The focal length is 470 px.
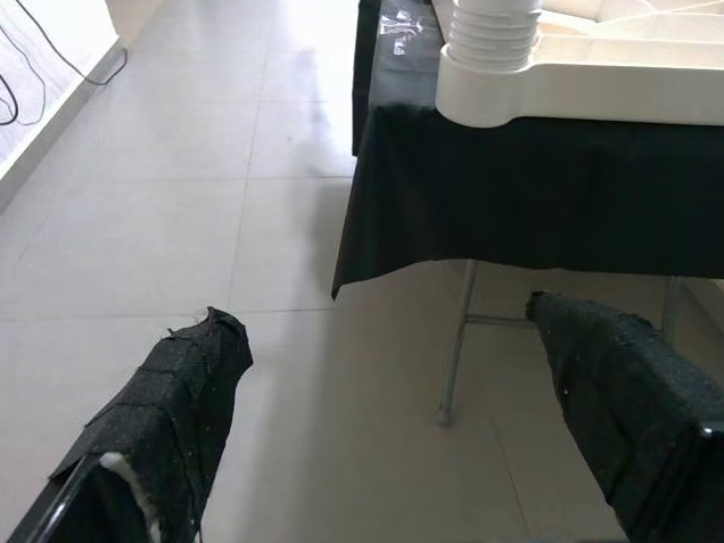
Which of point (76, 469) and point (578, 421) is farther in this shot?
point (578, 421)

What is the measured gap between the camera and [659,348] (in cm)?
7.1

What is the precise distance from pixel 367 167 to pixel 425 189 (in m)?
0.050

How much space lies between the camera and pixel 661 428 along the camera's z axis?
0.210 feet

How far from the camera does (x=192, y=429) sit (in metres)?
0.074

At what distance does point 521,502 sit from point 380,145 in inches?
28.76

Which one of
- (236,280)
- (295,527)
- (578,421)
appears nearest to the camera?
(578,421)

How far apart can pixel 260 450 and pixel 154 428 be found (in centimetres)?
87.2

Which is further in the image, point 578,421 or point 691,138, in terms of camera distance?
point 691,138

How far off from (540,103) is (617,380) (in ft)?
0.969

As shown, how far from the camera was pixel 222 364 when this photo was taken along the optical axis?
8.6 cm

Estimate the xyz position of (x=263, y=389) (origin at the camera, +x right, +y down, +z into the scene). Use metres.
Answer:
(-0.201, 0.242, 0.938)

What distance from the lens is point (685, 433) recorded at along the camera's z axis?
2.36 inches

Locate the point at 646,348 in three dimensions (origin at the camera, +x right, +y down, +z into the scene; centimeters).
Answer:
(4.4, 1.2, 7.0)

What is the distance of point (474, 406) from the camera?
922 mm

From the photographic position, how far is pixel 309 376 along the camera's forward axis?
3.168 ft

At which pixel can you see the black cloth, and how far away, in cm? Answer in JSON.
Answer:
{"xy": [397, 23], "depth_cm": 48.9}

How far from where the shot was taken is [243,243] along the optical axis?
4.071 feet
